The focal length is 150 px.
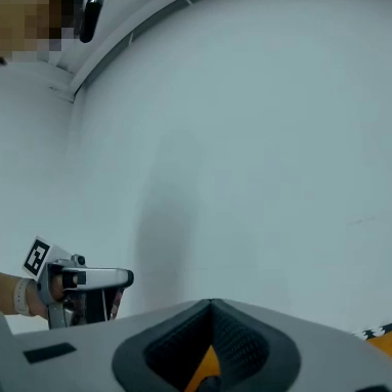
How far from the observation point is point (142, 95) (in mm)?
805

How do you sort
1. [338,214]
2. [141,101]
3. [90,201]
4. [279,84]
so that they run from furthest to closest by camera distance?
[90,201], [141,101], [279,84], [338,214]

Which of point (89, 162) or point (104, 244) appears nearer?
point (104, 244)

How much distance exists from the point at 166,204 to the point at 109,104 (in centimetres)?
98.2

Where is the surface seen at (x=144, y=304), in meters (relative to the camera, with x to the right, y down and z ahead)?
(-0.255, 0.498, 0.612)

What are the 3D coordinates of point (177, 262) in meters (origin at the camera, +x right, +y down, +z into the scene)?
(-0.074, 0.249, 0.552)

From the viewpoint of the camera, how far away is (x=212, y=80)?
0.58 metres

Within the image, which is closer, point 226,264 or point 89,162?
point 226,264

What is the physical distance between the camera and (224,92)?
540mm

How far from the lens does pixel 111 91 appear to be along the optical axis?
42.10 inches

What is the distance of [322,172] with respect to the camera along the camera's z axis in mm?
351

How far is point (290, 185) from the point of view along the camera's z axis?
0.39 m

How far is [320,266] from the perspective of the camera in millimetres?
320

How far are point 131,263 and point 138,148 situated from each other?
0.55m

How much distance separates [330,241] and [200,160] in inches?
19.45

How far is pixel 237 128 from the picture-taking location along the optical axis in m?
0.50

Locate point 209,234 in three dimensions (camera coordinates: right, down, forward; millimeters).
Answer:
(43, 130, 503)

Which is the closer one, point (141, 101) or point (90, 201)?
point (141, 101)

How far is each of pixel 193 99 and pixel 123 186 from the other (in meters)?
0.52

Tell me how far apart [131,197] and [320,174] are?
0.75 m

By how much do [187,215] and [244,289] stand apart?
31.7 centimetres

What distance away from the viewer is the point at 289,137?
0.41 m

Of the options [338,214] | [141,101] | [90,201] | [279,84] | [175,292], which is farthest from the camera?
[90,201]
